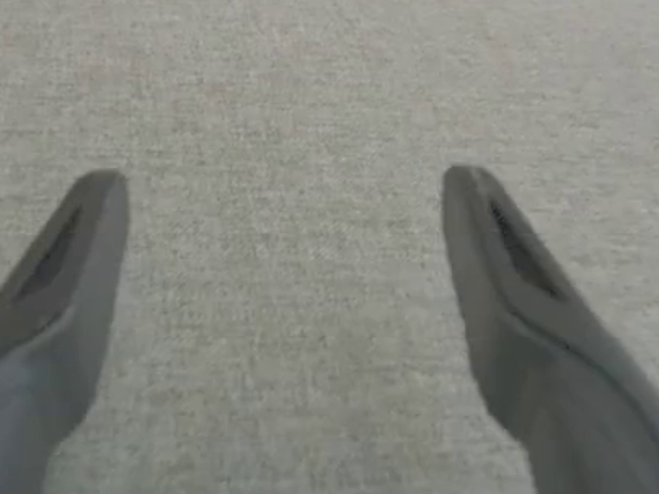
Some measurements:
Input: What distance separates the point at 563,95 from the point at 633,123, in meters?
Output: 0.018m
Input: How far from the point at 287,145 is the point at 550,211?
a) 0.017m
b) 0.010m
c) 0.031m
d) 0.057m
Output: d) 0.057m
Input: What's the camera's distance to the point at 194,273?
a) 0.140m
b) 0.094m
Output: a) 0.140m
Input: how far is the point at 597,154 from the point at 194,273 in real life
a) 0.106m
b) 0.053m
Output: a) 0.106m
